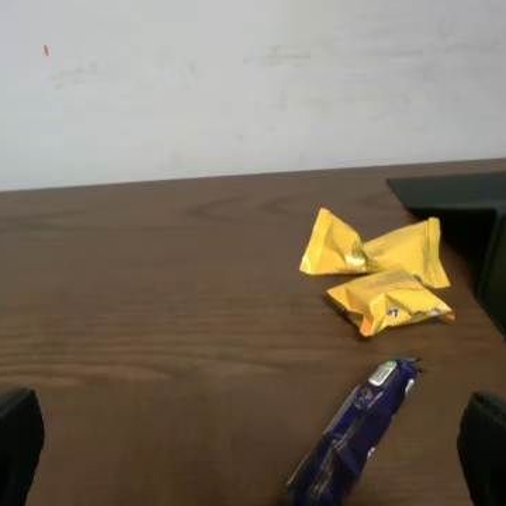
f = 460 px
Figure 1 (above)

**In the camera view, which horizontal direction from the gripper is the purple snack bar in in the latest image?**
right

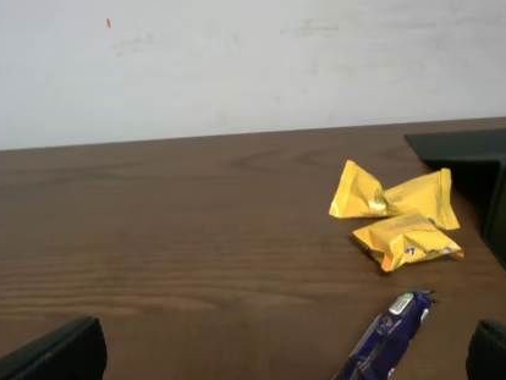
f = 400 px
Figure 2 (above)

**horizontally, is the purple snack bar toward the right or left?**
right

